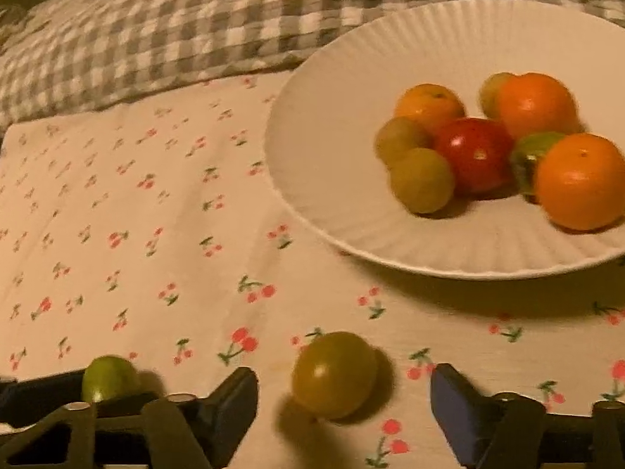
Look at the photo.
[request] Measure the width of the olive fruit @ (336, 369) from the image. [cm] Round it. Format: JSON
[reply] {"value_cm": 3}
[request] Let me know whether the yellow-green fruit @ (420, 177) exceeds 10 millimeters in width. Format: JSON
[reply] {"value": true}
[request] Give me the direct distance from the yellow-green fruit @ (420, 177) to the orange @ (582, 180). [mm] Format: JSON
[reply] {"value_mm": 62}
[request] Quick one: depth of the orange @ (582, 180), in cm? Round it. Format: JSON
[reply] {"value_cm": 14}
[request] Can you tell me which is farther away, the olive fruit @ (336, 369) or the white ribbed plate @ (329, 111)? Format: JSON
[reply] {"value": "white ribbed plate"}
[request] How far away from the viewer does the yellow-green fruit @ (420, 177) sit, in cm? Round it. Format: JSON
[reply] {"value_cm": 18}
